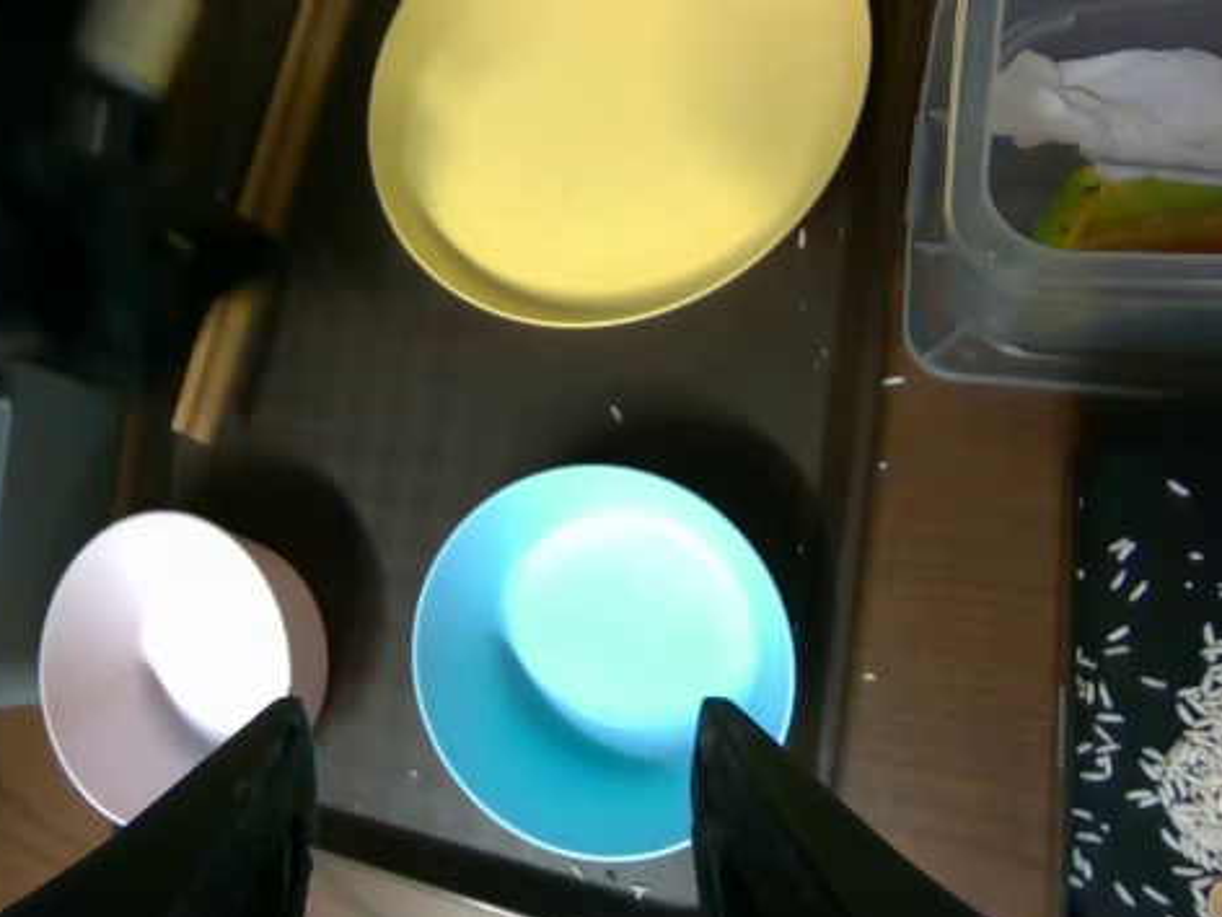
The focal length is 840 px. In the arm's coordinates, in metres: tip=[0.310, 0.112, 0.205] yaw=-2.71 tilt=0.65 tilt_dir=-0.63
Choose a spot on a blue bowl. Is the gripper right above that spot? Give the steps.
Blue bowl: pixel (599, 594)
Spot straight below the gripper: (709, 638)
Error right in the image ≈ -0.038 m
Error up in the image ≈ 0.014 m
Image right, in the arm's axes = (cos(yaw), sin(yaw)) = (cos(-2.71), sin(-2.71)) = (-0.908, -0.418)
Image up, in the arm's axes = (-sin(yaw), cos(yaw)) = (0.418, -0.908)
Move = error right × image right + error up × image up = -0.038 × (-0.908, -0.418) + 0.014 × (0.418, -0.908) = (0.040, 0.003) m
Goal = tip + move = (0.310, 0.112) + (0.040, 0.003) = (0.350, 0.115) m
Length of the move = √(0.040² + 0.003²) = 0.040 m
Lined up (within 0.02 m)? 0.040 ≥ 0.02, so no
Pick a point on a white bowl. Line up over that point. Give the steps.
White bowl: pixel (185, 638)
Spot straight below the gripper: (709, 638)
Error right in the image ≈ -0.220 m
Error up in the image ≈ -0.007 m
Image right, in the arm's axes = (cos(yaw), sin(yaw)) = (cos(-2.71), sin(-2.71)) = (-0.908, -0.418)
Image up, in the arm's axes = (-sin(yaw), cos(yaw)) = (0.418, -0.908)
Move = error right × image right + error up × image up = -0.220 × (-0.908, -0.418) + (-0.007) × (0.418, -0.908) = (0.197, 0.098) m
Goal = tip + move = (0.310, 0.112) + (0.197, 0.098) = (0.507, 0.210) m
Length of the move = √(0.197² + 0.098²) = 0.220 m
Already lined up (within 0.02 m)? 0.220 ≥ 0.02, so no
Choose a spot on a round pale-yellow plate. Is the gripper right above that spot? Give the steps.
Round pale-yellow plate: pixel (612, 133)
Spot straight below the gripper: (709, 638)
Error right in the image ≈ -0.029 m
Error up in the image ≈ 0.187 m
Image right, in the arm's axes = (cos(yaw), sin(yaw)) = (cos(-2.71), sin(-2.71)) = (-0.908, -0.418)
Image up, in the arm's axes = (-sin(yaw), cos(yaw)) = (0.418, -0.908)
Move = error right × image right + error up × image up = -0.029 × (-0.908, -0.418) + 0.187 × (0.418, -0.908) = (0.104, -0.158) m
Goal = tip + move = (0.310, 0.112) + (0.104, -0.158) = (0.414, -0.046) m
Length of the move = √(0.104² + (-0.158)²) = 0.189 m
Lined up (within 0.02 m)? 0.189 ≥ 0.02, so no
